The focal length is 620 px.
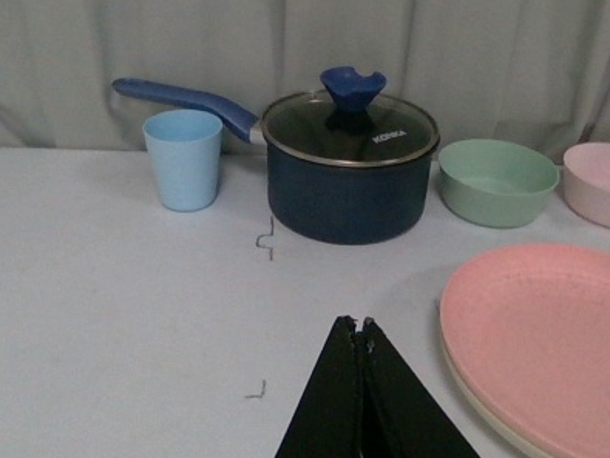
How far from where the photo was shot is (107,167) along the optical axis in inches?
26.93

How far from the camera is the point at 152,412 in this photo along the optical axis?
0.412 m

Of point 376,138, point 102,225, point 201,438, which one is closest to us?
point 201,438

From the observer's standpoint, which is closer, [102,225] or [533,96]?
[102,225]

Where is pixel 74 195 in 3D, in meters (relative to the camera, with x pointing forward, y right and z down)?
(0.632, -0.239, -0.035)

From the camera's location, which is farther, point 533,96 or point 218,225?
point 533,96

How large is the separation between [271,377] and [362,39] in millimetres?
356

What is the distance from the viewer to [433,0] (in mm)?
586

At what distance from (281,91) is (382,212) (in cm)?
18.8

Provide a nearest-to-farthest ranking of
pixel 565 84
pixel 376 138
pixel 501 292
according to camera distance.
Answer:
pixel 501 292 < pixel 376 138 < pixel 565 84

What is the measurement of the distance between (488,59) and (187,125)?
31.5 centimetres

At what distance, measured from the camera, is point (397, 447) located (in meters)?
0.073

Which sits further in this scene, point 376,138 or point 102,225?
point 102,225

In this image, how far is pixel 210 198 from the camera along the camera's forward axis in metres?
0.624

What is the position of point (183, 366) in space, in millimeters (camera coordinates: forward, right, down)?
(446, -88, 98)

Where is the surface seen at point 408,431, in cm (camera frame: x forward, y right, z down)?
(7.5, 1.2, 2.4)

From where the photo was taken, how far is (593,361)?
0.456 m

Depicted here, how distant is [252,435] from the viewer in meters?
0.399

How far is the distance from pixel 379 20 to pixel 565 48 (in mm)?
198

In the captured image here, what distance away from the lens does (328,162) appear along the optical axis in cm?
52.4

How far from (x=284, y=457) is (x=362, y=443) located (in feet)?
0.051

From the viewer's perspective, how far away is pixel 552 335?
0.477 meters

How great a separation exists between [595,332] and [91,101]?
539mm
